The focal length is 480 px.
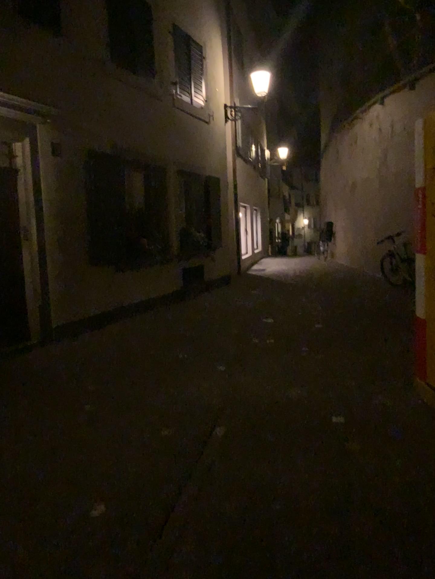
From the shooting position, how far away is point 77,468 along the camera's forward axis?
297 centimetres

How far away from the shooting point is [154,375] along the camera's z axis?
4.73 meters

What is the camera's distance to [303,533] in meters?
2.29

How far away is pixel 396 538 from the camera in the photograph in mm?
2207

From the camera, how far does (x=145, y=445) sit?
329 cm

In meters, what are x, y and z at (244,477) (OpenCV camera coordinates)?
(0.17, 1.16, 2.87)

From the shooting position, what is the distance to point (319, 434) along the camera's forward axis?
338 cm

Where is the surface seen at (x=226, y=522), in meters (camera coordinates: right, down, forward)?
(0.05, 1.21, 2.44)

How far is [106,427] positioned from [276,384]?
1.62 m

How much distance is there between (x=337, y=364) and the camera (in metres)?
4.75

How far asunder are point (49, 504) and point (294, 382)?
8.07ft

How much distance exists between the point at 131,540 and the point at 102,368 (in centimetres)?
271

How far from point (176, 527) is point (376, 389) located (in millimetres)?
2319

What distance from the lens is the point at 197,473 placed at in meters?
2.94

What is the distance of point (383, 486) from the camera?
8.75ft

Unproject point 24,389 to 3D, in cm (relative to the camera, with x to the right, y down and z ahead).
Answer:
(-175, 97, 439)
